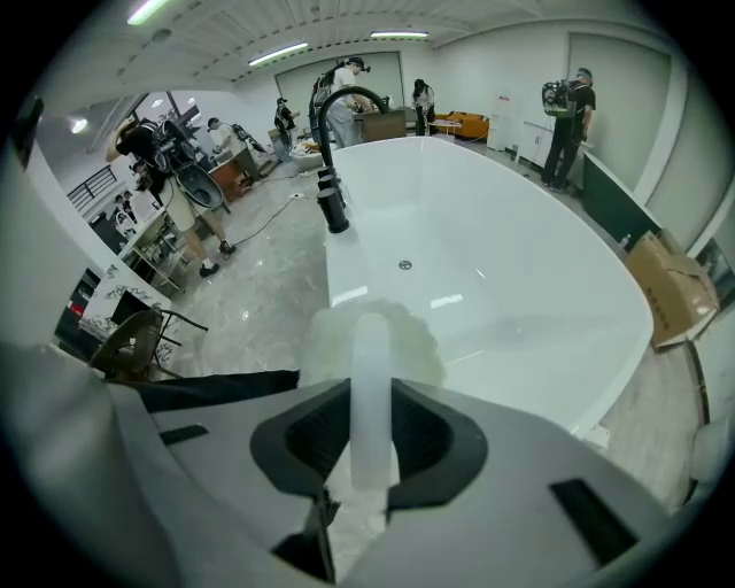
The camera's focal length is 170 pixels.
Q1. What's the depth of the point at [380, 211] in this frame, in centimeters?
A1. 114.3 cm

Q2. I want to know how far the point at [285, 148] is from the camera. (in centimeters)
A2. 353.0 cm

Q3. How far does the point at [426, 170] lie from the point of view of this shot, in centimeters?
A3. 96.2 cm

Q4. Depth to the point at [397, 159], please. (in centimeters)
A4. 93.9 cm

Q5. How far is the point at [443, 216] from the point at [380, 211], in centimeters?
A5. 43.5 cm

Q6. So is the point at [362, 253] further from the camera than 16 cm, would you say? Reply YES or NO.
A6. YES

